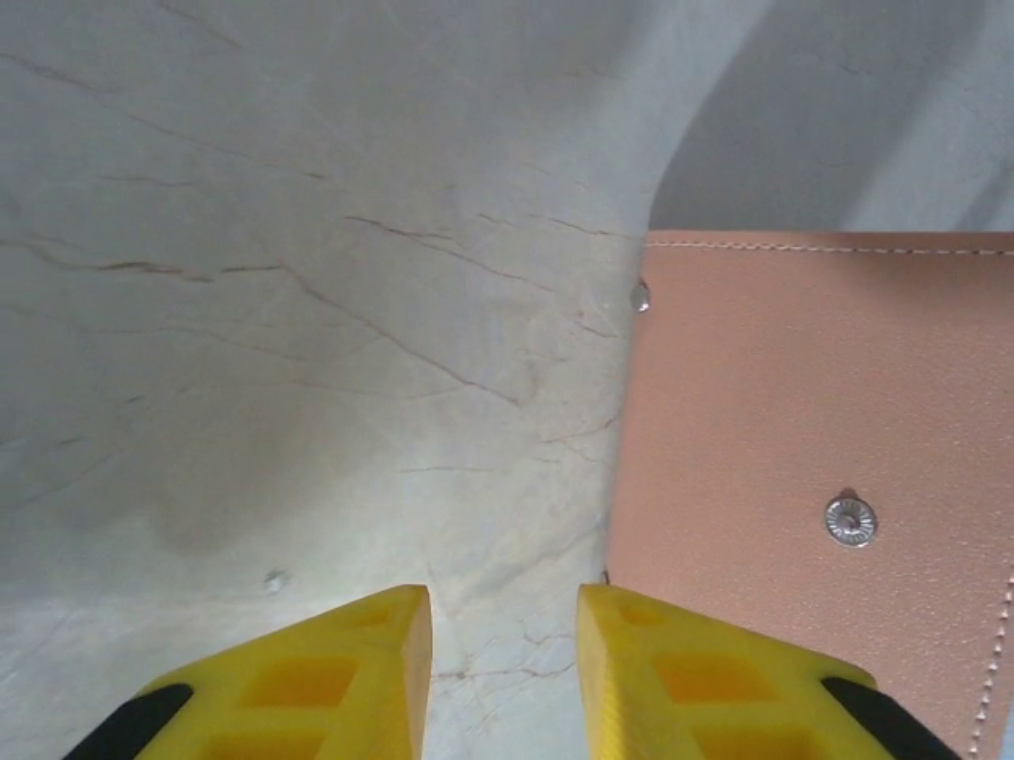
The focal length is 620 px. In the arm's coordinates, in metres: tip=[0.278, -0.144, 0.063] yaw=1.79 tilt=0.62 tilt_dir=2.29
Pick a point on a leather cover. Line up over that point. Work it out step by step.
Leather cover: pixel (808, 368)
Where the gripper would land: (384, 517)
Error right in the image ≈ 0.068 m
Error up in the image ≈ 0.033 m
Image right, in the arm's axes = (cos(yaw), sin(yaw)) = (cos(1.79), sin(1.79)) = (-0.217, 0.976)
Image up, in the arm's axes = (-sin(yaw), cos(yaw)) = (-0.976, -0.217)
Move = error right × image right + error up × image up = 0.068 × (-0.217, 0.976) + 0.033 × (-0.976, -0.217) = (-0.047, 0.059) m
Goal = tip + move = (0.278, -0.144) + (-0.047, 0.059) = (0.231, -0.085) m
Distance to move = √((-0.047)² + 0.059²) = 0.075 m
Already lined up (within 0.02 m)? 0.075 ≥ 0.02, so no
